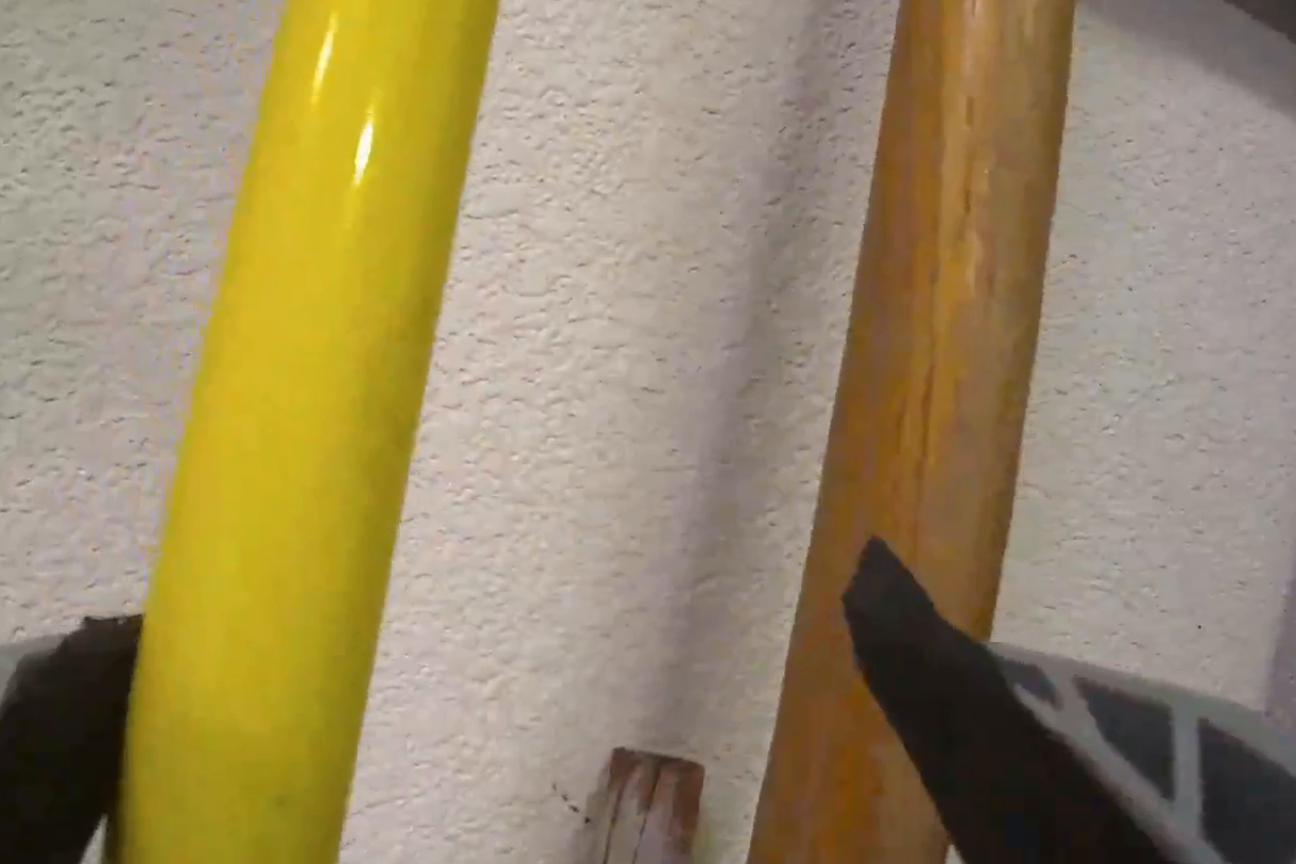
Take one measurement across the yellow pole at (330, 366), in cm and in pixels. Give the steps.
Real span ≈ 2.1 cm
Opposite edges: (204, 342), (425, 384)
Apparent span = √((425 − 204)² + (384 − 342)²) = 225 px
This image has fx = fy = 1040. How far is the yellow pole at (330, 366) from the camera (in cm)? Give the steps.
Depth = focal length × real span / apparent span = 1040 × 2.1 / 225 = 9.7 cm
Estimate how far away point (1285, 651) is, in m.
0.30
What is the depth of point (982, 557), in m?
0.17
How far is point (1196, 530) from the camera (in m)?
0.29
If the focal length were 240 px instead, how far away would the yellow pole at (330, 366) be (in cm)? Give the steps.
Depth = focal length × real span / apparent span = 240 × 2.1 / 225 = 2.2 cm
